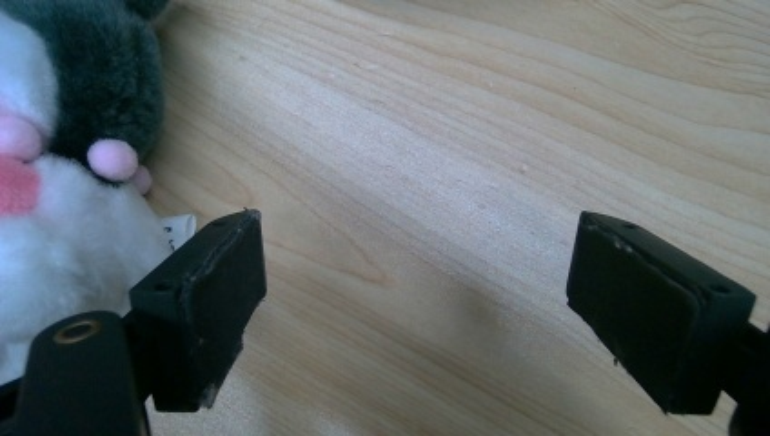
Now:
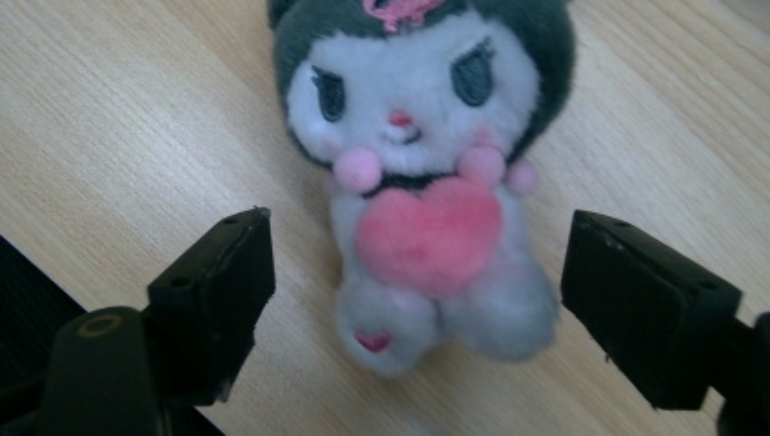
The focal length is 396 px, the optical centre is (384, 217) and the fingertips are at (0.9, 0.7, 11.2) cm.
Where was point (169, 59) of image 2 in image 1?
out of view
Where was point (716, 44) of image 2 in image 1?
[363, 37]
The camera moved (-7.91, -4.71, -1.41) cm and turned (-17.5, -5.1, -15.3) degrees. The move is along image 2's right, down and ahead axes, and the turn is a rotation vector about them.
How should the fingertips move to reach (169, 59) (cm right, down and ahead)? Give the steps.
Same point in image 1: out of view, so can't triangulate
Depth by eye ≈ 12.7 cm
Right of the camera = (x - centre x) × depth / focal length = (169 - 384) × 12.7 / 396 = -6.9 cm
Down from the camera = (y - centre y) × depth / focal length = (59 - 217) × 12.7 / 396 = -5.1 cm
From the fingertips = (right, down, depth) - fingertips = (-6.9, -5.1, 12.7) - (0.9, 0.7, 11.2) = (-7.8, -5.8, 1.5) cm
Would the fingertips close on that exact spot? no
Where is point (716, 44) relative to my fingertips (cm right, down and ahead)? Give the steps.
Same point in image 1: (363, 37)
Lens distortion: small
Corrected for the turn = (363, 37) rotated by (17.5, 5.1, 15.3) degrees = (475, -133)
Disparity in x = 475 - 716 = -241 px
Pixels from centre = 475 - 384 = 91 px
Depth = (focal length × move right - pixels from centre × move ahead) / disparity = (396 × (-7.91) - 91 × (-1.41)) / (-241) = (-3132.36 - (-128.31)) / (-241) = -3004.05 / (-241) = 12.5 cm
Right of the camera = (x - centre x) × depth / focal length = (716 - 384) × 12.5 / 396 = 10.5 cm
Down from the camera = (y - centre y) × depth / focal length = (44 - 217) × 12.5 / 396 = -5.5 cm
From the fingertips = (right, down, depth) - fingertips = (10.5, -5.5, 12.5) - (0.9, 0.7, 11.2) = (9.6, -6.2, 1.3) cm
Would the fingertips close on that exact spot? no
